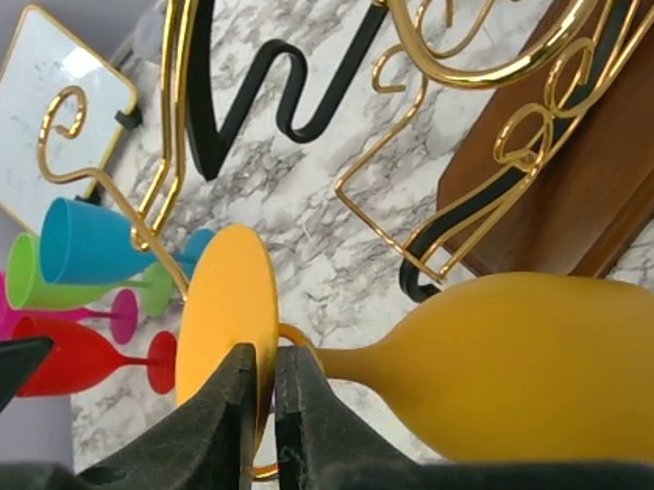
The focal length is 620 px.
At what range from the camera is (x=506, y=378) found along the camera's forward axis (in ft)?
0.583

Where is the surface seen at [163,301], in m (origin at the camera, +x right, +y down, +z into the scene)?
(-0.197, 0.069, 0.727)

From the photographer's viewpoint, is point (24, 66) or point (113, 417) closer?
point (113, 417)

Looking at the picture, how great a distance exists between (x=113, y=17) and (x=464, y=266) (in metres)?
0.693

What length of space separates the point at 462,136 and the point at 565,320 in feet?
0.977

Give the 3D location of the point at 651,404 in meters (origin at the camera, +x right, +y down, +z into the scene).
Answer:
(0.097, 0.048, 0.186)

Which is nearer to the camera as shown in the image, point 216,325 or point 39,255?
point 216,325

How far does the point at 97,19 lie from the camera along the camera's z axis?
0.882m

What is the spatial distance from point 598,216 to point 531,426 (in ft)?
0.762

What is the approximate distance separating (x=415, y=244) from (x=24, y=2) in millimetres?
732

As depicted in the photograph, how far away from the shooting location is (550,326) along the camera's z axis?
18.5 centimetres

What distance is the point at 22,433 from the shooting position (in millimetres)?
853

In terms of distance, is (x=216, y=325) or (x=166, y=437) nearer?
(x=166, y=437)

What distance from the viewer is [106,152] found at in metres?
0.842

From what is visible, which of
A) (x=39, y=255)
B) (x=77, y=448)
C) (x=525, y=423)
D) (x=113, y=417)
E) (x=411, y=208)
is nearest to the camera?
(x=525, y=423)

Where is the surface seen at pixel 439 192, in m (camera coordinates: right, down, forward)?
(0.082, -0.038, 0.461)

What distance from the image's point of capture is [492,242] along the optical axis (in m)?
0.419

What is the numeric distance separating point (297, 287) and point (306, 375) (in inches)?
17.86

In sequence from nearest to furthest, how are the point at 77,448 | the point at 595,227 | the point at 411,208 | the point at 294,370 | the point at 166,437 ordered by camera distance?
the point at 166,437 < the point at 294,370 < the point at 595,227 < the point at 411,208 < the point at 77,448

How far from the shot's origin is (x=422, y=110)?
497mm

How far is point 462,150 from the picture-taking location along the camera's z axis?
0.452 meters

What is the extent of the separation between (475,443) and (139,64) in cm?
81.7

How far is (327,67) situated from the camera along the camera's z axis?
0.585 metres
